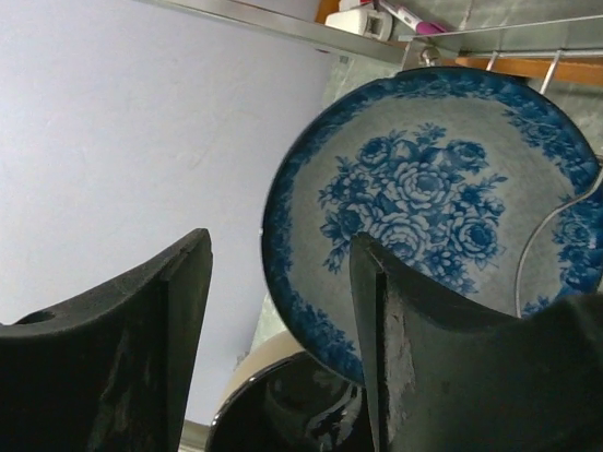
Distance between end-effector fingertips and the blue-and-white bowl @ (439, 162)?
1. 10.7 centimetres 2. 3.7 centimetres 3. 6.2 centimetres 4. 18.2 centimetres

3

